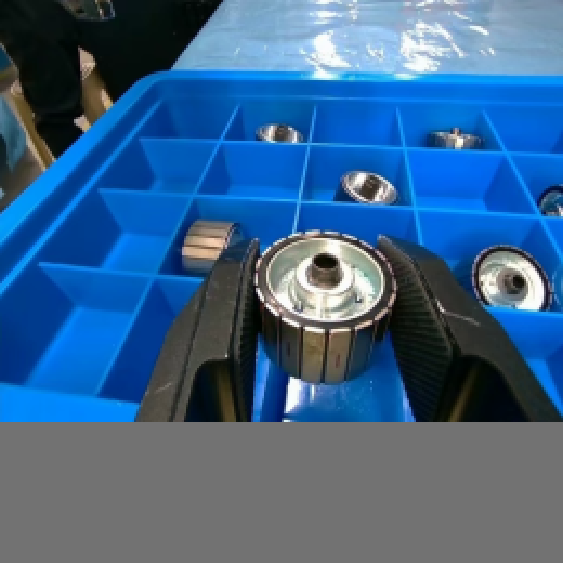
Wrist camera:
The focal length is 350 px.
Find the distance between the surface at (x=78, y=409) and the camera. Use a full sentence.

The distance between the camera and the surface at (x=78, y=409) comes out to 9.2 centimeters.

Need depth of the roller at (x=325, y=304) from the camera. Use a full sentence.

As far as I can tell, the roller at (x=325, y=304) is 7.4 centimeters from the camera.

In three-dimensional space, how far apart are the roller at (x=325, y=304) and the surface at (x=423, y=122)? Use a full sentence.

The 3D distance between the roller at (x=325, y=304) and the surface at (x=423, y=122) comes to 19.7 centimeters.

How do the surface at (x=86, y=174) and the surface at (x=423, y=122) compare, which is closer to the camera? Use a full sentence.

The surface at (x=86, y=174) and the surface at (x=423, y=122) differ in depth, and the closer of them is the surface at (x=86, y=174).

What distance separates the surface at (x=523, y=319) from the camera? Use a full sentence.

In this image, the depth of the surface at (x=523, y=319) is roughly 12.4 centimeters.

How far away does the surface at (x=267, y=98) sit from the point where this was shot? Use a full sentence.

Along the camera's viewing axis, the surface at (x=267, y=98) is 23.6 centimeters out.

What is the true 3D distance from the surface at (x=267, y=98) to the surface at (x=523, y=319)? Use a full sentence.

Between the surface at (x=267, y=98) and the surface at (x=523, y=319), the distance is 18.8 centimeters.

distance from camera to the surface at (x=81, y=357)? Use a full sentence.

The distance between the camera and the surface at (x=81, y=357) comes out to 15.0 centimeters.

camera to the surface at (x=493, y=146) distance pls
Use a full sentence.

The camera is separated from the surface at (x=493, y=146) by 20.3 centimeters.

